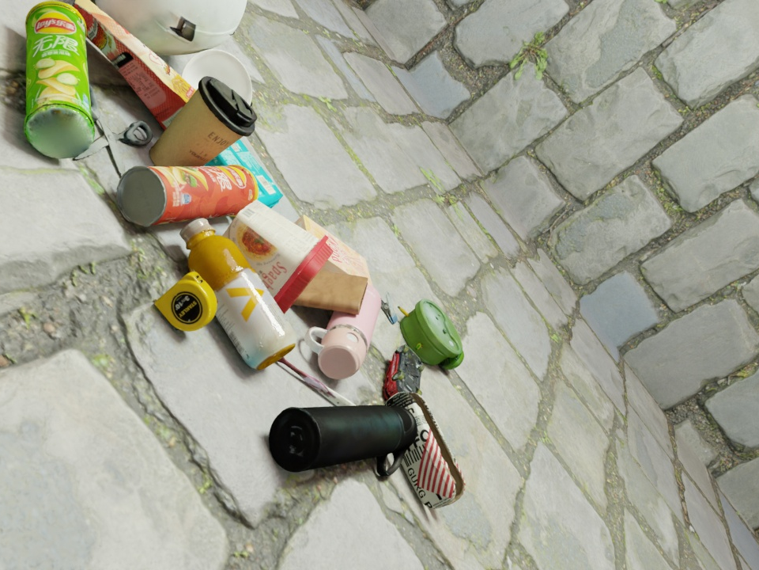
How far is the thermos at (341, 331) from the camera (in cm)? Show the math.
Edges: (312, 350), (380, 296)
True size across the view ≈ 12.4 cm
Size in pixels = √((380 − 312)² + (350 − 296)²) = 87 px
Focal length ≈ 730 px
Depth = focal length × true size / size in pixels = 730 × 12.4 / 87 = 104.0 cm
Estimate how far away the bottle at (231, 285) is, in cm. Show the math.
Edges: (189, 223), (278, 360)
True size across the view ≈ 19.2 cm
Size in pixels = √((278 − 189)² + (360 − 223)²) = 163 px
Depth = focal length × true size / size in pixels = 730 × 19.2 / 163 = 86.0 cm
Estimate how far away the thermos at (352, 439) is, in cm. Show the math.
Edges: (267, 440), (417, 436)
True size across the view ≈ 17.8 cm
Size in pixels = √((417 − 267)² + (440 − 436)²) = 150 px
Depth = focal length × true size / size in pixels = 730 × 17.8 / 150 = 86.6 cm
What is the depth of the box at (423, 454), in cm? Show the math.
Edges: (393, 395), (447, 505)
True size across the view ≈ 16.9 cm
Size in pixels = √((447 − 393)² + (505 − 395)²) = 123 px
Depth = focal length × true size / size in pixels = 730 × 16.9 / 123 = 100.3 cm
